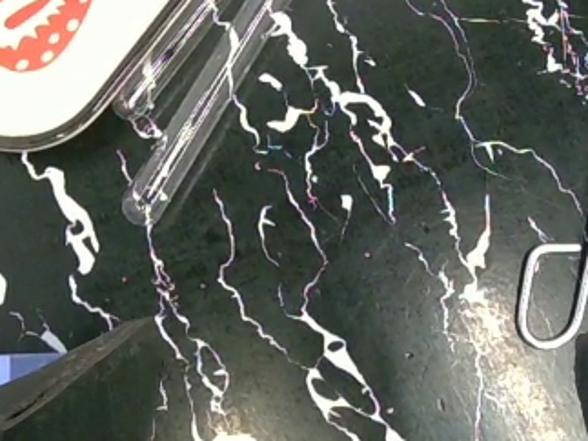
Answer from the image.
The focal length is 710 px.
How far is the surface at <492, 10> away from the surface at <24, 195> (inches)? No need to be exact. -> 9 in
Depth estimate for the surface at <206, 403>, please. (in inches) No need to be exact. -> 13 in
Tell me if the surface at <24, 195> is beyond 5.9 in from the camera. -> Yes
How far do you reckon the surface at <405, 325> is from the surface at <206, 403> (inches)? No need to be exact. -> 4 in
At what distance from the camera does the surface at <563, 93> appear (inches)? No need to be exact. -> 13 in
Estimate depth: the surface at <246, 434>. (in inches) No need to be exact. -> 12 in
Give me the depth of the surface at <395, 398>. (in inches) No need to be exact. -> 12 in
